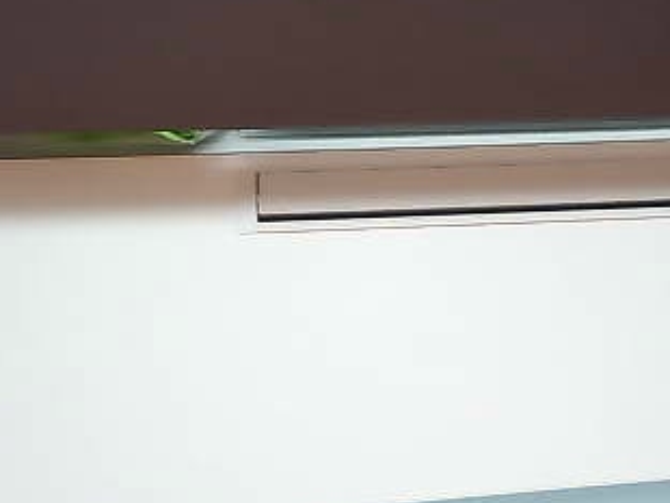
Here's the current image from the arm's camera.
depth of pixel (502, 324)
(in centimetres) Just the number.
50.2

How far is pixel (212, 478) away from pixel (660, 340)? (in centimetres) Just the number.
23.6

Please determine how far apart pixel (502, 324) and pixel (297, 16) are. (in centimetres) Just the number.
30.2

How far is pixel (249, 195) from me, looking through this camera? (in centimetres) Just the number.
66.9

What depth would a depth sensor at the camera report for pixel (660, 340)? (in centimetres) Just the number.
48.6

